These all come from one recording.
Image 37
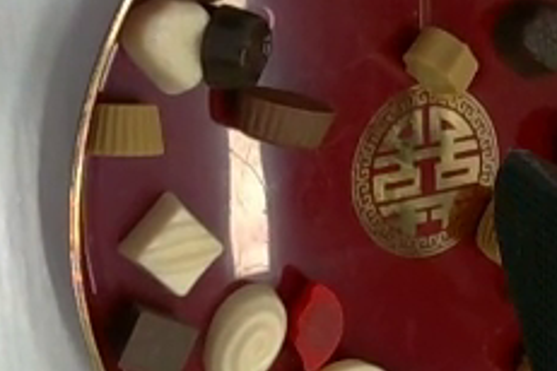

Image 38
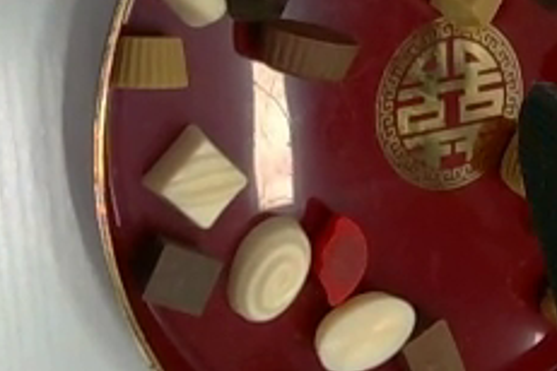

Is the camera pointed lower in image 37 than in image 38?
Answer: no
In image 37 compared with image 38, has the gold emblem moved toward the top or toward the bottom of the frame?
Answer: toward the bottom
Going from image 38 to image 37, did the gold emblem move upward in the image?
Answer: no
